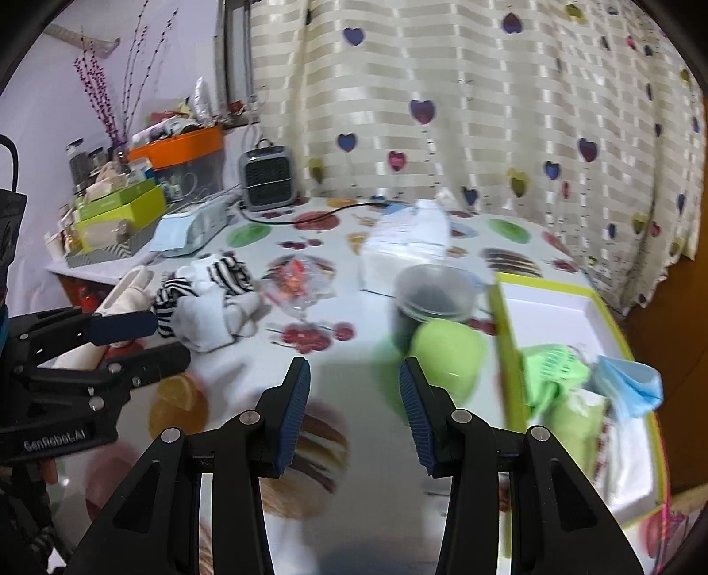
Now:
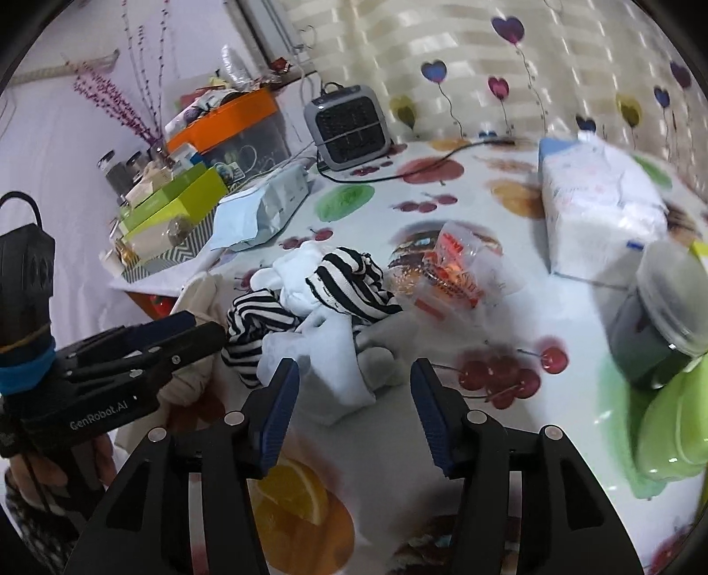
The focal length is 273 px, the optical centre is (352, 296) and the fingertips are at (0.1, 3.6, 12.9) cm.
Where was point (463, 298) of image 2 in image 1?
[291, 294]
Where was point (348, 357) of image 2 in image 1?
[218, 311]
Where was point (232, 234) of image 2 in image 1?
[166, 242]
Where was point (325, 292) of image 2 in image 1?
[214, 274]
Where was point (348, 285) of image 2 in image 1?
[228, 274]
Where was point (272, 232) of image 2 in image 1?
[195, 248]
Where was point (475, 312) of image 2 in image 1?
[299, 304]
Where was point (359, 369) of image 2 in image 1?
[222, 316]
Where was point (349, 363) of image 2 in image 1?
[218, 314]
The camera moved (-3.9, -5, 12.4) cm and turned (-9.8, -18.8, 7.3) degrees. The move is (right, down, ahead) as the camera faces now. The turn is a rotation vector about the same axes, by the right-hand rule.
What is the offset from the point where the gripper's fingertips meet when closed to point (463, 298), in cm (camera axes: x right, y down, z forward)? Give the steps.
Same point in image 1: (291, 294)
Lens distortion: too large to triangulate
Estimated depth: about 15.1 cm
Right of the camera: about 6.5 cm
Down from the camera: about 0.1 cm
From the fingertips = (right, down, depth) - fingertips = (6.5, 0.1, 15.1) - (0.1, 3.6, 12.9) = (6.4, -3.5, 2.2) cm
Between the fingers? no
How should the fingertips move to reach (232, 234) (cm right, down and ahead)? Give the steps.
Same point in image 1: (166, 242)
Lens distortion: too large to triangulate
Estimated depth: about 30.0 cm
Right of the camera: about -14.4 cm
Down from the camera: about -7.5 cm
From the fingertips = (right, down, depth) - fingertips = (-14.4, -7.5, 30.0) - (0.1, 3.6, 12.9) = (-14.5, -11.1, 17.1) cm
Between the fingers? no
